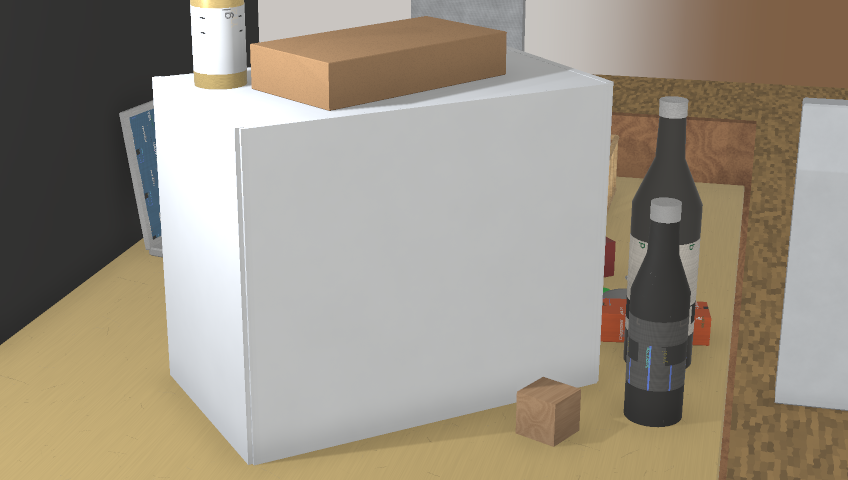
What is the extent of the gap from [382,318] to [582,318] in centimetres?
24.2

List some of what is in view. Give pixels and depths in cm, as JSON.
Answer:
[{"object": "bottle", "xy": [658, 324], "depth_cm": 138.1}]

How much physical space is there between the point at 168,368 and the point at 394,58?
461mm

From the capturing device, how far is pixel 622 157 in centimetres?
225.0

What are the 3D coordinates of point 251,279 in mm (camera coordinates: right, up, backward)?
(-158, -36, -1277)

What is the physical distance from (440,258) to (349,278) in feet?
0.33

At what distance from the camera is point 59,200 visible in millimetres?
1716

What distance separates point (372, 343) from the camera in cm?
136.2

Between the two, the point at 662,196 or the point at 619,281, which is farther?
the point at 619,281

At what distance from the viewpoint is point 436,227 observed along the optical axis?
4.453ft

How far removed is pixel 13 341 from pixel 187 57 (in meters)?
0.61

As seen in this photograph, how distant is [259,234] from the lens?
49.91 inches

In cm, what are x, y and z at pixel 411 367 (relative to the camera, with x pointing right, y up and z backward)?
(-1.3, -12.8, -139.2)

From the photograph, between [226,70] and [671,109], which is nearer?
[226,70]

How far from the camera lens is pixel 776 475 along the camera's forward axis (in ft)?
8.83

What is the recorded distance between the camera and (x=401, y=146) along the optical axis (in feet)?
4.30

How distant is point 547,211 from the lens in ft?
4.65

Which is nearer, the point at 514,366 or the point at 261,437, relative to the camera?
the point at 261,437
